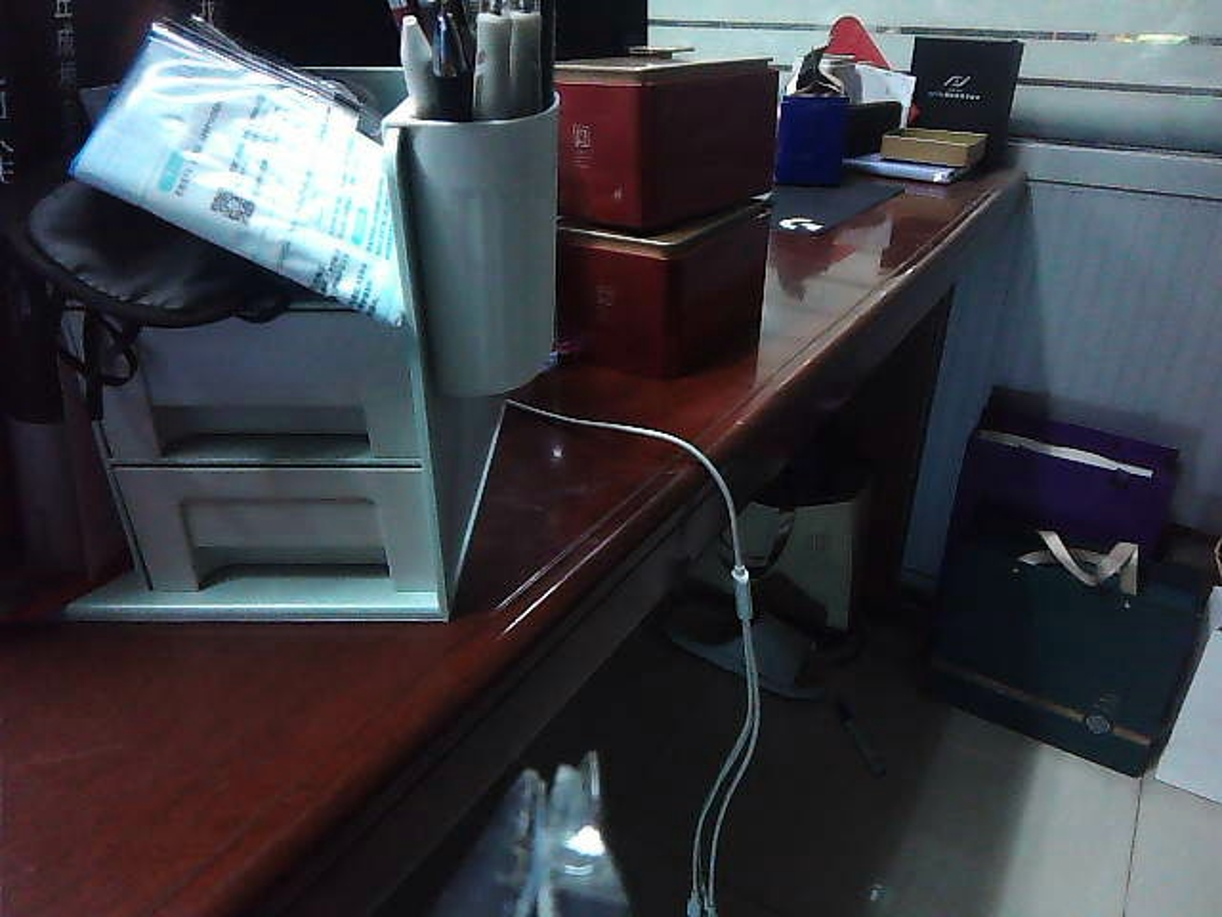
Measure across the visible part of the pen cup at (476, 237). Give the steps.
Physical span ≈ 9.7 cm
Opposite edges: (471, 123), (485, 396)
Apparent span = √((485 - 471)² + (396 - 123)²) = 273 px
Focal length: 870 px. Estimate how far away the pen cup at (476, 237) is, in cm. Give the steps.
Depth = focal length · physical span / apparent span = 870 · 9.7 / 273 = 30.9 cm
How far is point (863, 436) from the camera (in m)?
1.467
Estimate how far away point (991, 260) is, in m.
1.334
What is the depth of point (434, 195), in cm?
28.2
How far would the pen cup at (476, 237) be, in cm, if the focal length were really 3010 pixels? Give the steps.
Depth = focal length · physical span / apparent span = 3010 · 9.7 / 273 = 106.9 cm
